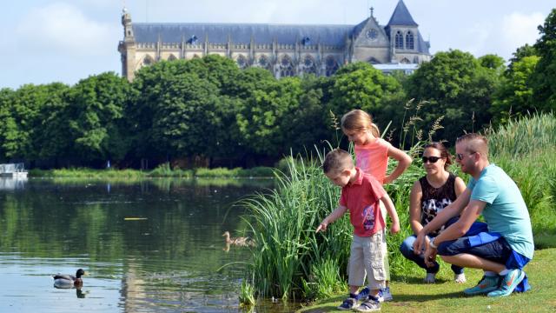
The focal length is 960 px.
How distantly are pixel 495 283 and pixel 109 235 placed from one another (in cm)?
1374

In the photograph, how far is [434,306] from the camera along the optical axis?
8078mm

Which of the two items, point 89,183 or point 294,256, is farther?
point 89,183

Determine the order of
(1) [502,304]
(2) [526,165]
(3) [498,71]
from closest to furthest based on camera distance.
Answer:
(1) [502,304] < (2) [526,165] < (3) [498,71]

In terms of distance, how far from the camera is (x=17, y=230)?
2198 cm

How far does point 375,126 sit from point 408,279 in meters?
2.07

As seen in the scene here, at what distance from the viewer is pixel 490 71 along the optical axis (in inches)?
2168

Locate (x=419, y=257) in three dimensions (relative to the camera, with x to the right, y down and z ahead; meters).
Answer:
(1.31, 0.94, 8.86)

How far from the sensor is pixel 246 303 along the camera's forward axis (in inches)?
423

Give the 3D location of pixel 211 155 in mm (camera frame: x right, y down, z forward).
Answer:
(-5303, -104, 76312)

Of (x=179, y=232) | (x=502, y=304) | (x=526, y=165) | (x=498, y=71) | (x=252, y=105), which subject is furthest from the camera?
(x=252, y=105)

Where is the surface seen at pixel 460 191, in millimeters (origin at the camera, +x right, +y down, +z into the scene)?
(1702, 327, 8898)

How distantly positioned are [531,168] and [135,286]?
586 cm

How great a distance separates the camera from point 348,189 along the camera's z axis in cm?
823

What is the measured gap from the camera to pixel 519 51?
51062 millimetres

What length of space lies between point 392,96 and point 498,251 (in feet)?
172

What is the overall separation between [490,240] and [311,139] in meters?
59.6

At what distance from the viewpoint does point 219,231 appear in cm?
2172

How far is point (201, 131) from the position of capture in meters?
77.2

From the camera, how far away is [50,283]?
13414mm

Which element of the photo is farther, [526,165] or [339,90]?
[339,90]

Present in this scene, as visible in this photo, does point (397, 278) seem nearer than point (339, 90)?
Yes

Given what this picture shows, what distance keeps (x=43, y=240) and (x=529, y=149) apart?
9884 mm
